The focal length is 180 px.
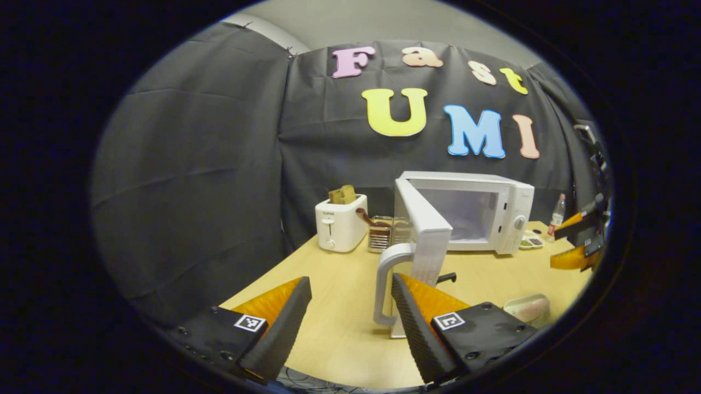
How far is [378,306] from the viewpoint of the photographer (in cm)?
19.4

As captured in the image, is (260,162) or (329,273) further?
(260,162)

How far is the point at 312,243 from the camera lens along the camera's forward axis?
0.639 metres

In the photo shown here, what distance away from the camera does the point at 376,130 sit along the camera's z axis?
0.840m

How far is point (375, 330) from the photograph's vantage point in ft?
0.802

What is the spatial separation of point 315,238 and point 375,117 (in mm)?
738

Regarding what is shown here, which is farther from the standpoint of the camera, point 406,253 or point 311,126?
point 311,126

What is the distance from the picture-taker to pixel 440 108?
2.409ft

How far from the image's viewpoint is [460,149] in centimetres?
79.0

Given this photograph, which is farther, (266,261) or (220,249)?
(266,261)

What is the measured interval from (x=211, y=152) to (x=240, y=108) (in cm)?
29.3

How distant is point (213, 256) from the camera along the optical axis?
0.533m

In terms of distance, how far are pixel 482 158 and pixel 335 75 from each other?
1.023 metres

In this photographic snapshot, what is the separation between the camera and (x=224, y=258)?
58.3 centimetres

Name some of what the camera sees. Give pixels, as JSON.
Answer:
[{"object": "door handle", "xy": [384, 284]}]

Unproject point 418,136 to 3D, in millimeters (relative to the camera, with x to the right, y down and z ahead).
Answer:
(354, -383, 814)

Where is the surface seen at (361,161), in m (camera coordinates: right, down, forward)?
(0.055, -0.235, 0.891)

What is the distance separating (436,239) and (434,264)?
3.2 cm
